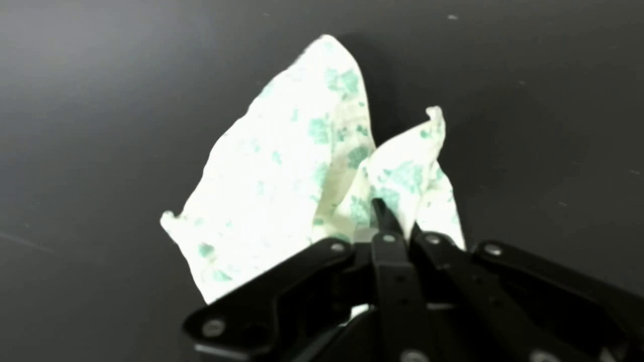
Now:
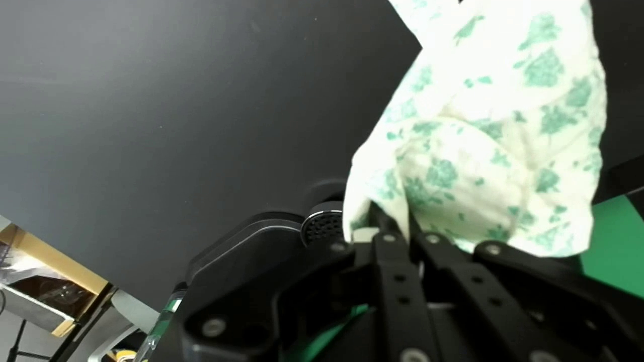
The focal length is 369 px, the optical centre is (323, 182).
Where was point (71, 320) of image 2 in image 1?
out of view
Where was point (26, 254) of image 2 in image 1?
out of view
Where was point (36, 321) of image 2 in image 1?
out of view
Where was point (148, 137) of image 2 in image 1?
[126, 321]
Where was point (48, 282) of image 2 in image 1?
out of view
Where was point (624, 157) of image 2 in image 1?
out of view
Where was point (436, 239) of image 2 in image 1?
on the gripper
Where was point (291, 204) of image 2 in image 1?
out of view
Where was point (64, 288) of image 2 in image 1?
out of view
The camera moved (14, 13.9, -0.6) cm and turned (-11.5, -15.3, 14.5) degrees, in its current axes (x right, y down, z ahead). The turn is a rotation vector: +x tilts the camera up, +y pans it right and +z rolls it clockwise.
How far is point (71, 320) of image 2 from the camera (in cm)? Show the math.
Same point in image 1: out of view, so can't triangulate
Estimated depth ≈ 149.3 cm
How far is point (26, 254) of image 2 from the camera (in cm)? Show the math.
Same point in image 1: out of view, so can't triangulate
Estimated depth ≈ 125.5 cm
